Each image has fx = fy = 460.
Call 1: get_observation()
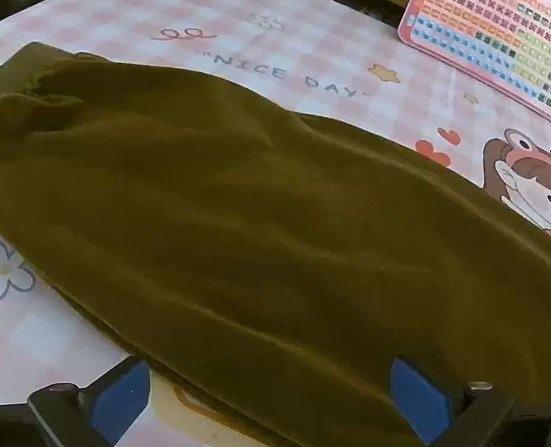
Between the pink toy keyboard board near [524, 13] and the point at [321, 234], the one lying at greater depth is the pink toy keyboard board near [524, 13].
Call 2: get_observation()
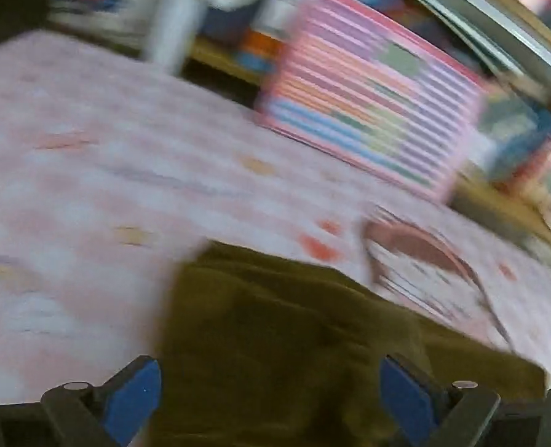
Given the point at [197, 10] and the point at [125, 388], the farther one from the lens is the point at [197, 10].
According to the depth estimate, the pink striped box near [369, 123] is 61.8 centimetres from the camera.
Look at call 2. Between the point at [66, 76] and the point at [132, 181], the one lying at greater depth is the point at [66, 76].
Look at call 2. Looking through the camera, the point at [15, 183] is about 30.7 centimetres away.
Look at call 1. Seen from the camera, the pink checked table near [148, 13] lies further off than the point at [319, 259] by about 19.2 centimetres.
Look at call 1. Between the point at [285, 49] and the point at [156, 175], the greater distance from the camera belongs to the point at [285, 49].
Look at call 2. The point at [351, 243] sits 46.4 centimetres from the camera.
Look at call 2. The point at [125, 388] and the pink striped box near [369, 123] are 56.9 centimetres apart.
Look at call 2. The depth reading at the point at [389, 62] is 60.5 centimetres.
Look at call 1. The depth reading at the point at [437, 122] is 41.2 centimetres.
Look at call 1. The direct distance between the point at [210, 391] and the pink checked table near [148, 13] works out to 39.1 centimetres.
